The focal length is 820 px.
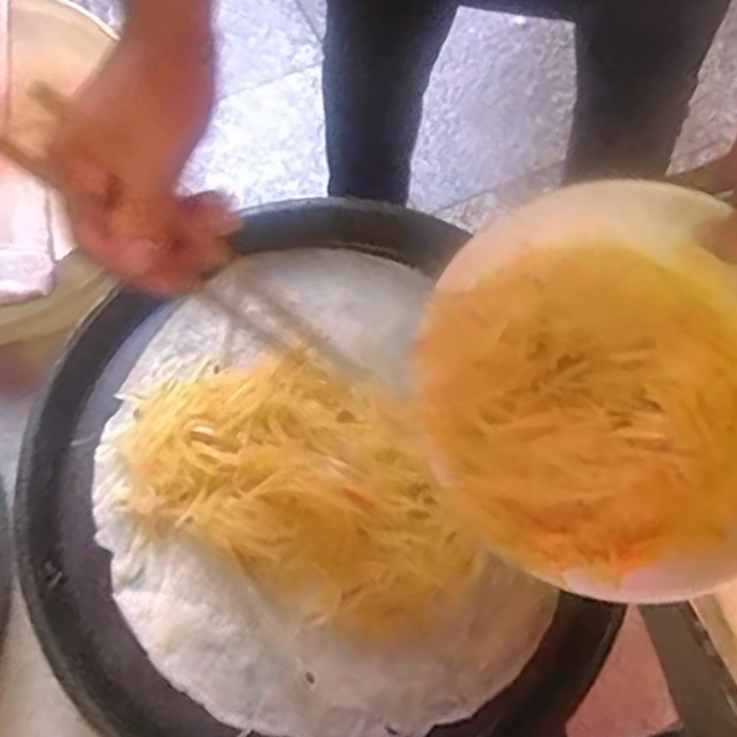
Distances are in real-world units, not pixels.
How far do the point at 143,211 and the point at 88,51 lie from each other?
40.4 cm

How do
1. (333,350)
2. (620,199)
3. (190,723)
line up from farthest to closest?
(333,350) > (190,723) > (620,199)

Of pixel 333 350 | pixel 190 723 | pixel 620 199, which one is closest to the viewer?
pixel 620 199

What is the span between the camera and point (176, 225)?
0.340m

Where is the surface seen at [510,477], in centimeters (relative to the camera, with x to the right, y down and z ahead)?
(7.3, 5.4, 43.1)

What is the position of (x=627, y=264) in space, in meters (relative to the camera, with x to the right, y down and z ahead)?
(0.141, -0.057, 0.445)

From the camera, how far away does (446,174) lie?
1.138 meters

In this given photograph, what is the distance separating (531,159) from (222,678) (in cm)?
86.5

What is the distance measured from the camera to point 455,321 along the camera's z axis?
44.4 cm

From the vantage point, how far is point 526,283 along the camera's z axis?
0.451 m

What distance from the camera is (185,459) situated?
0.497 m

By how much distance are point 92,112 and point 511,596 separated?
1.163 feet

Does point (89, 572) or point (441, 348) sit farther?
point (89, 572)

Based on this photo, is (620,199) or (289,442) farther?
(289,442)

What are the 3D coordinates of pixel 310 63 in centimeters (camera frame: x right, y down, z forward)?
(-8.6, -45.7, 118.5)

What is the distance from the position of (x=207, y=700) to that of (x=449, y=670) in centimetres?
13.5

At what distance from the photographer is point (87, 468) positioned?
1.662 feet

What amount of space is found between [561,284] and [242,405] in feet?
0.665

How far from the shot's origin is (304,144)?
3.754 ft

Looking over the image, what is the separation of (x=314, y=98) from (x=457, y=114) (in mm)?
211

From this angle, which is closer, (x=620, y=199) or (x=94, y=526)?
(x=620, y=199)

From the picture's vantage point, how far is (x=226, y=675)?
1.575 feet

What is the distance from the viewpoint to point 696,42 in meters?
0.640
